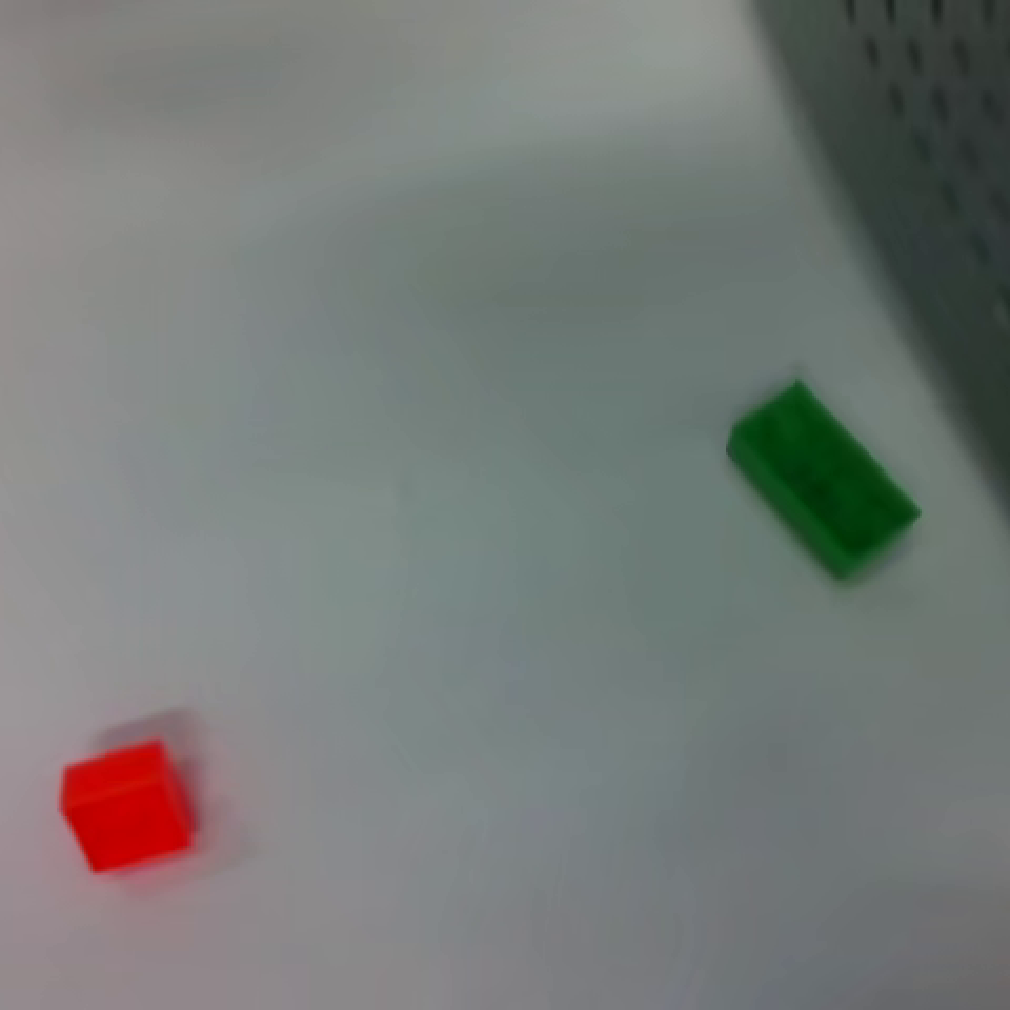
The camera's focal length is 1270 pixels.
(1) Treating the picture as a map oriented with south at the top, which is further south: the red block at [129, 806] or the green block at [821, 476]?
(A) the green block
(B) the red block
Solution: A
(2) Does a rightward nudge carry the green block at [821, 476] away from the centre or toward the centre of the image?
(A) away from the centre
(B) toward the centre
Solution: A
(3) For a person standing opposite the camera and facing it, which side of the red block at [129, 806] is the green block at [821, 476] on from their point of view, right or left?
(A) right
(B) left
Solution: B
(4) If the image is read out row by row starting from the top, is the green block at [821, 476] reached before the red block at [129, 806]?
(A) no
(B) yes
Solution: B
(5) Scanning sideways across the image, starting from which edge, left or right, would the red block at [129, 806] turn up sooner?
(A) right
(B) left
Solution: B
